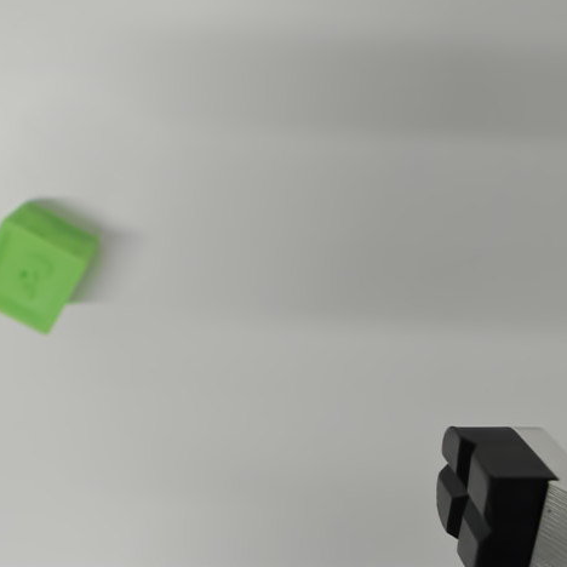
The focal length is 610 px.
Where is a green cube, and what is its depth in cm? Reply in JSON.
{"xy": [38, 258], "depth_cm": 36.7}
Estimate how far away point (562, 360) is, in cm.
45.5
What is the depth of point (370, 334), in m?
0.444
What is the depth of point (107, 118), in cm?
39.0
